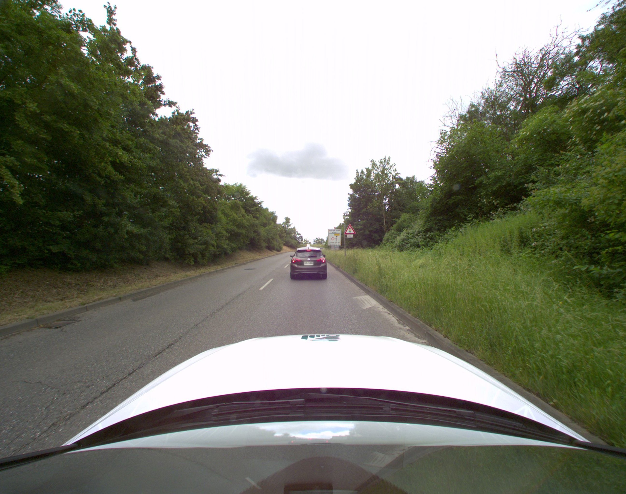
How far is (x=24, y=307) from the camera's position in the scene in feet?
17.7

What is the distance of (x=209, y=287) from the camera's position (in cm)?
898

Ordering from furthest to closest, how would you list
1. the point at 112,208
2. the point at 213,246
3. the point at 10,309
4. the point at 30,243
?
the point at 213,246, the point at 112,208, the point at 30,243, the point at 10,309

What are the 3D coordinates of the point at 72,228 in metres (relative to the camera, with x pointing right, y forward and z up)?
(-8.14, 7.78, 0.55)

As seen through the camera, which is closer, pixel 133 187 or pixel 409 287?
pixel 409 287

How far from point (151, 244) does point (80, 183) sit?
4.30 meters

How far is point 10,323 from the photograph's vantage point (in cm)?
439

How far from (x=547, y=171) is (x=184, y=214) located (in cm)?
1816

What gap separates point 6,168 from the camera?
196 inches

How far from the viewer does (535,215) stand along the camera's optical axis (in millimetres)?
7347

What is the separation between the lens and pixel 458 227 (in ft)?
60.4

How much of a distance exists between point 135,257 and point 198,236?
640cm

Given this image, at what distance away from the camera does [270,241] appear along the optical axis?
1581 inches

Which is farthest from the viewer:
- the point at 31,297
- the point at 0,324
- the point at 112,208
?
the point at 112,208

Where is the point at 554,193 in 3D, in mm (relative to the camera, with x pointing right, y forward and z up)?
(5222, 5163, 1143)

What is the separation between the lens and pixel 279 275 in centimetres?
1255

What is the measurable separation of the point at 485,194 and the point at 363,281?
1183cm

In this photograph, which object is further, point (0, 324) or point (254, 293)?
point (254, 293)

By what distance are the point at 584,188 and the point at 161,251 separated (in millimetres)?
15239

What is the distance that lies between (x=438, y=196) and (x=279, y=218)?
32.0 meters

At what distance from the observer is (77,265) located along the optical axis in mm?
8195

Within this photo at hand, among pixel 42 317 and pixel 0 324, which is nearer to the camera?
pixel 0 324

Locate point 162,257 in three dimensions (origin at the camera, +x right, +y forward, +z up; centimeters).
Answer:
(-854, 1289, -66)
